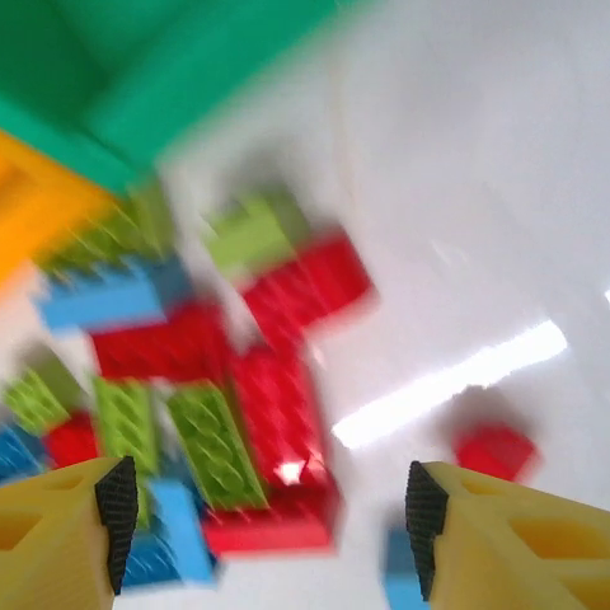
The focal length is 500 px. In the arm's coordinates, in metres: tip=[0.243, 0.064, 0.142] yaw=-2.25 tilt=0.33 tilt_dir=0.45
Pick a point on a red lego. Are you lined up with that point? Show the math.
Red lego: pixel (71, 441)
Where the gripper would land: (359, 300)
Gap right in the picture ≈ -0.150 m
Gap up in the picture ≈ -0.096 m
Picture right, in the arm's axes = (cos(yaw), sin(yaw)) = (cos(-2.25), sin(-2.25)) = (-0.628, -0.778)
Picture up, in the arm's axes = (-sin(yaw), cos(yaw)) = (0.778, -0.628)
Move = gap right × picture right + gap up × picture up = -0.150 × (-0.628, -0.778) + (-0.096) × (0.778, -0.628) = (0.020, 0.177) m
Goal = tip + move = (0.243, 0.064) + (0.020, 0.177) = (0.263, 0.241) m
Distance to move = √(0.020² + 0.177²) = 0.178 m
Lined up (within 0.02 m)? 0.178 ≥ 0.02, so no
